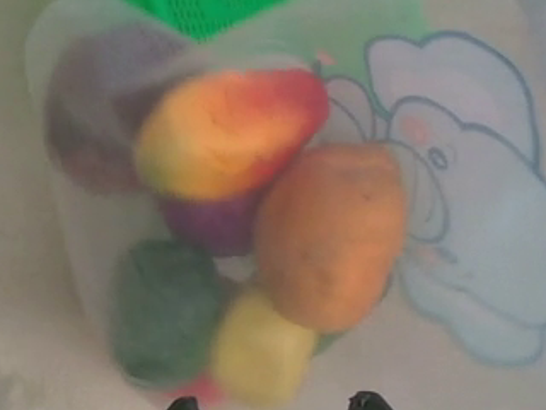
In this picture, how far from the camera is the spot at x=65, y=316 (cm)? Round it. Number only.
40
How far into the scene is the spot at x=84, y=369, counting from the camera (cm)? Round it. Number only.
40
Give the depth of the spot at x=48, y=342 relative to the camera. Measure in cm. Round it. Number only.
39
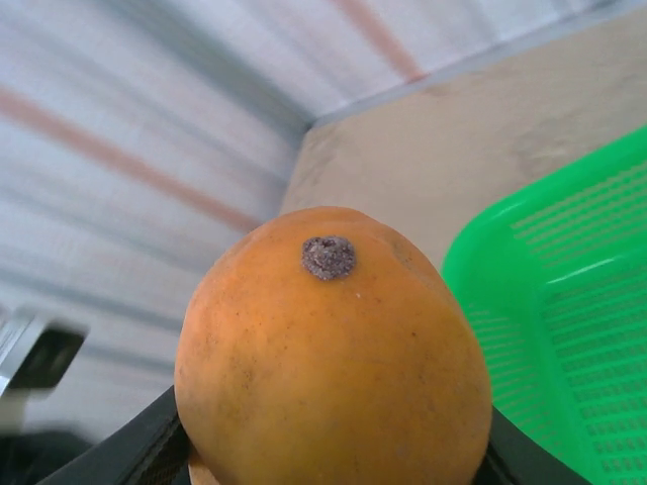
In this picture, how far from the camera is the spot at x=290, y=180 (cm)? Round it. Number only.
80
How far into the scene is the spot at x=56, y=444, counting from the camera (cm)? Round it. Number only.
21
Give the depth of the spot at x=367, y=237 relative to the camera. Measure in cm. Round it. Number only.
7
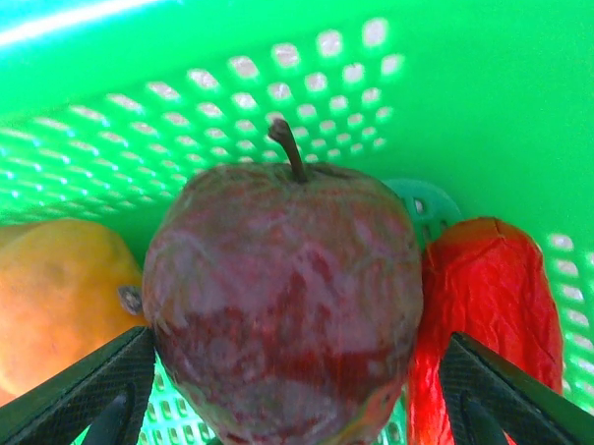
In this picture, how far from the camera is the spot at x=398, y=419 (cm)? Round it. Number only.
15
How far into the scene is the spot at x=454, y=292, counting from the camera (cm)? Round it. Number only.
10
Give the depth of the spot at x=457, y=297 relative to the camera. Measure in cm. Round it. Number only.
10
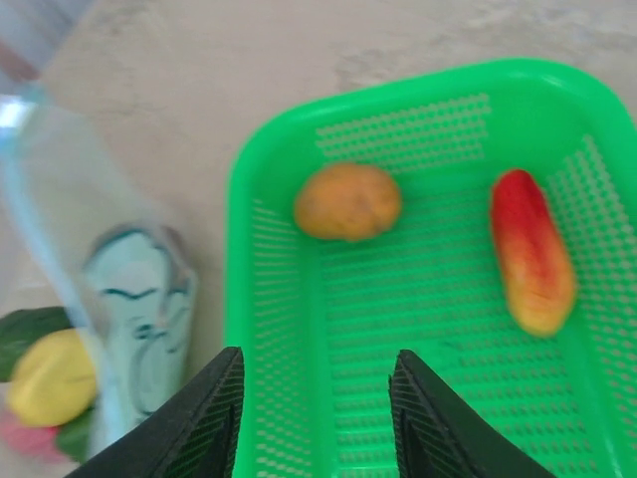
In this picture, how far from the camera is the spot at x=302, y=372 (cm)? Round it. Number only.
30
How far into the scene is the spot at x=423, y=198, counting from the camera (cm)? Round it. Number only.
35
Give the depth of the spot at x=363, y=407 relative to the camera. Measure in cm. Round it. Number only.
30
